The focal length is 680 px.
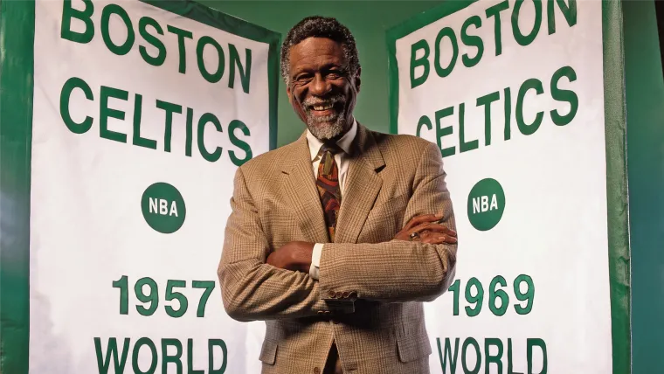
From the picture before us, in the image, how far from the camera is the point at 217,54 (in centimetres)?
371

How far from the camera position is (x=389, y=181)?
2066 mm

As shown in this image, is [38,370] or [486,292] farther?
[486,292]

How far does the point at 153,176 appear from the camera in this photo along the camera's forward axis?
3334 millimetres

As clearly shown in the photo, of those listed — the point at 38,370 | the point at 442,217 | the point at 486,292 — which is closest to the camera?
the point at 442,217

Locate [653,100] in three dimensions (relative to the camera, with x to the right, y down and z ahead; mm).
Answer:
(1493, -400, 3186)

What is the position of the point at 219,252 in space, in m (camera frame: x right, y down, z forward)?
(-0.59, 0.35, 3.59)

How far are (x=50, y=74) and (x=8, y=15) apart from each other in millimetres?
286

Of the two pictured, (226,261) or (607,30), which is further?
(607,30)

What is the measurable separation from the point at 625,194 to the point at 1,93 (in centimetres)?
255

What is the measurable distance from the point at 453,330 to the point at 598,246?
0.98 meters

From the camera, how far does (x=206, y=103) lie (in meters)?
3.62

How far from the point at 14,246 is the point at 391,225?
1.63 metres

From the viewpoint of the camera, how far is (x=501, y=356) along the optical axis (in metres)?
3.21

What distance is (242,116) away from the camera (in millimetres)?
3775

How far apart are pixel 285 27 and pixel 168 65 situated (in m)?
1.05

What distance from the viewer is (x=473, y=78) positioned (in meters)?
3.49

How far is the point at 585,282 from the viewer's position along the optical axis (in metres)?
2.82

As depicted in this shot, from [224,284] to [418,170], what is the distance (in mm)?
674

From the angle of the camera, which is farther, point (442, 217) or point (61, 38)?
point (61, 38)

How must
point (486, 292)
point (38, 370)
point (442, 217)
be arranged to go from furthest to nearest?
1. point (486, 292)
2. point (38, 370)
3. point (442, 217)

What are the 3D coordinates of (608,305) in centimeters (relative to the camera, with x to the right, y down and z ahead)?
(110, 47, 271)

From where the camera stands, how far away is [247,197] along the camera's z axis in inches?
84.3
